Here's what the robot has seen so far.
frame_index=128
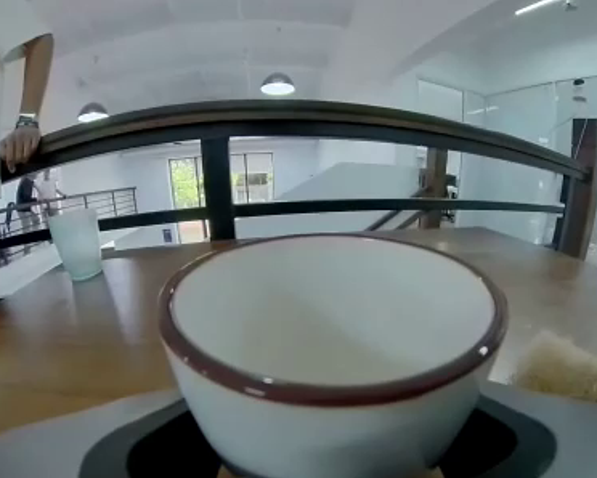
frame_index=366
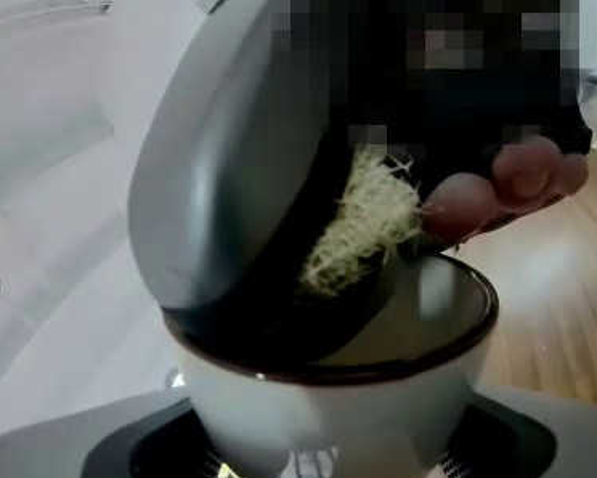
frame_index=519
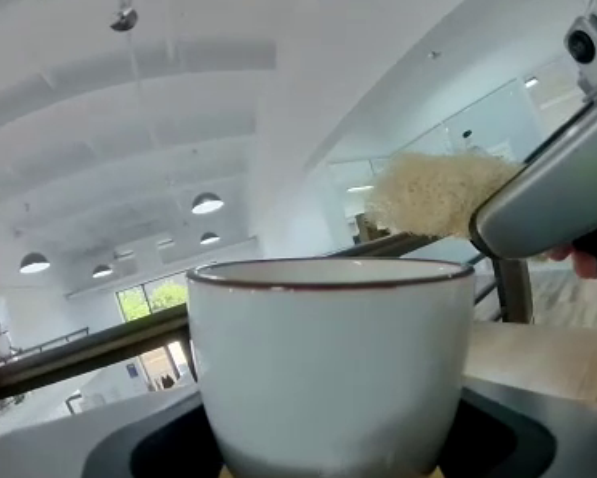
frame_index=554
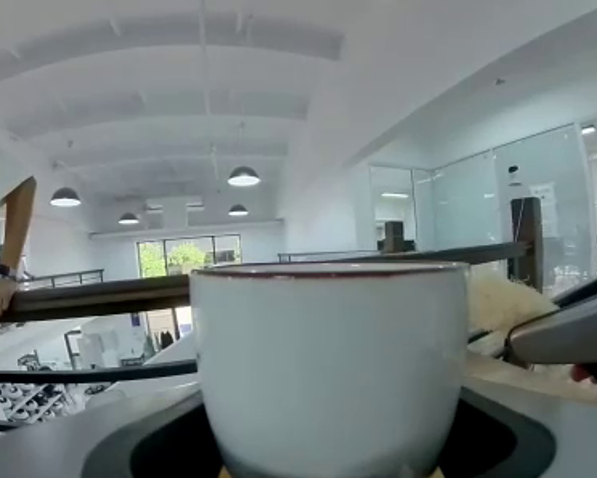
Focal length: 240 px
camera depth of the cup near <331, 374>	0.04 metres
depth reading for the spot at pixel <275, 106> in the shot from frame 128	0.51 metres
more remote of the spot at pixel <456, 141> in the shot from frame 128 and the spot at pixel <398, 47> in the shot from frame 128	The spot at pixel <398, 47> in the shot from frame 128
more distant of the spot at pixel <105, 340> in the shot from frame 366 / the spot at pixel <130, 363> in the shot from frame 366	The spot at pixel <130, 363> in the shot from frame 366
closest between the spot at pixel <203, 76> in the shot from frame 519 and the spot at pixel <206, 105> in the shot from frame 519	The spot at pixel <203, 76> in the shot from frame 519
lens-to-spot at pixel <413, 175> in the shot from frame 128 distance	2.47 metres
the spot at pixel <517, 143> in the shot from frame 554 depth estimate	2.65 metres
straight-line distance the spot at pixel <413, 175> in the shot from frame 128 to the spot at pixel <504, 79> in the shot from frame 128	2.70 metres
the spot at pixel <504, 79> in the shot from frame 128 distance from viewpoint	2.70 metres
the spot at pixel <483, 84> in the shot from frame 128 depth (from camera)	3.05 metres
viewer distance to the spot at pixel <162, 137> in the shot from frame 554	4.31 metres
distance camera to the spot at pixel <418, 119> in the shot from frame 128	0.56 metres
